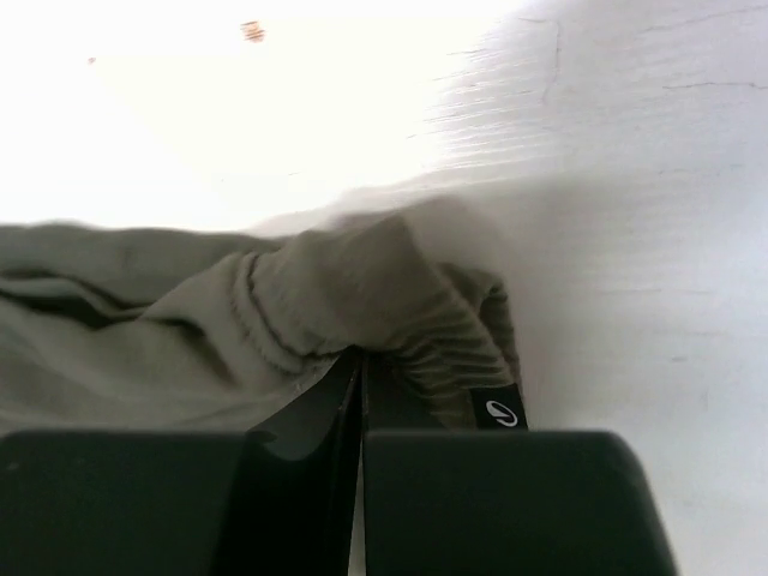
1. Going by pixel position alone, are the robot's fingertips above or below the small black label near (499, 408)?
above
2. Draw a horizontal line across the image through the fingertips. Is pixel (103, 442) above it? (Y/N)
N
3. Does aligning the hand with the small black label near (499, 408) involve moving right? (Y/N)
Y
